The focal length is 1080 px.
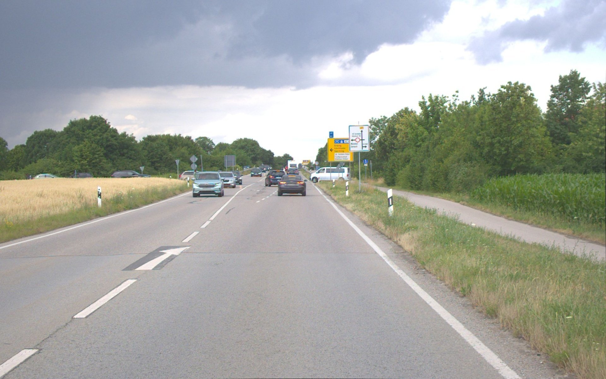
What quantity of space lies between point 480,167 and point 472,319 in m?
53.1

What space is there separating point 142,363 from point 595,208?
1043 inches

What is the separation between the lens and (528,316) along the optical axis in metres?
10.2

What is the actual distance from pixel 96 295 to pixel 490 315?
4.96 metres

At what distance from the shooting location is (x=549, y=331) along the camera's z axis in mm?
9279

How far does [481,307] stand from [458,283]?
6.98ft

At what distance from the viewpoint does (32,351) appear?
9141 millimetres

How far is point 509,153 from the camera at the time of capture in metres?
62.0

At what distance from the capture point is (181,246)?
2190cm

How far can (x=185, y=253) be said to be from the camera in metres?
19.8

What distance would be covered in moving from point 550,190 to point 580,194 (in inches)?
142

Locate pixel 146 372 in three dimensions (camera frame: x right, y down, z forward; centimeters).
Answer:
(-119, 143, 832)

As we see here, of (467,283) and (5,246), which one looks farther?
(5,246)

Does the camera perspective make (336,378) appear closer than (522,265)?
Yes

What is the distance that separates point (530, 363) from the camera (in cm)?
872

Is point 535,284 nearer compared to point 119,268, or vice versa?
point 535,284

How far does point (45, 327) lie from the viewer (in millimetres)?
10548

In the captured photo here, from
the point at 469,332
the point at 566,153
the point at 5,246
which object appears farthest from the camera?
the point at 566,153

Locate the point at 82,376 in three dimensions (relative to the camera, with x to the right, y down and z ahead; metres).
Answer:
(-1.63, 1.42, 8.09)

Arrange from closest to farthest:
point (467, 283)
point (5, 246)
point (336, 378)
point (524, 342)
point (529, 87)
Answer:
point (336, 378) → point (524, 342) → point (467, 283) → point (5, 246) → point (529, 87)

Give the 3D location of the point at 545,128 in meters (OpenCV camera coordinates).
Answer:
(13.83, -3.19, 61.15)

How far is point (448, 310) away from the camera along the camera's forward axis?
12.0 meters

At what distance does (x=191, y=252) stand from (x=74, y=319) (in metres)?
8.88
